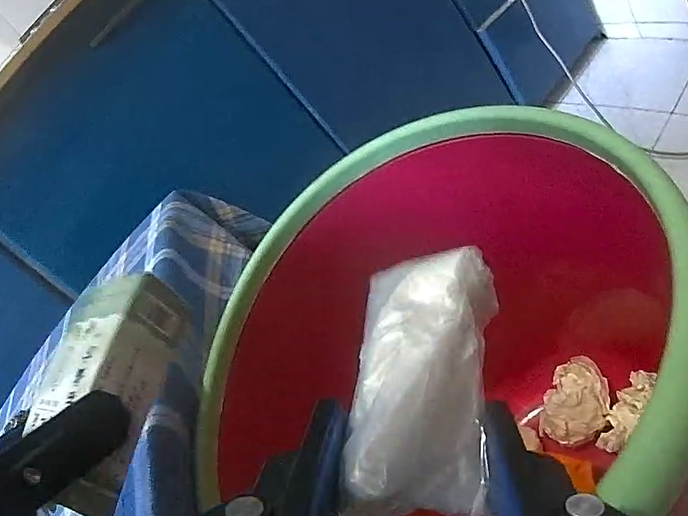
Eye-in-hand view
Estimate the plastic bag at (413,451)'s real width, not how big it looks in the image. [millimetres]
29 mm
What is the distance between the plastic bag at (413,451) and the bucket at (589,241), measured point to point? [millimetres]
188 mm
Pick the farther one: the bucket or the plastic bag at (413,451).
the bucket
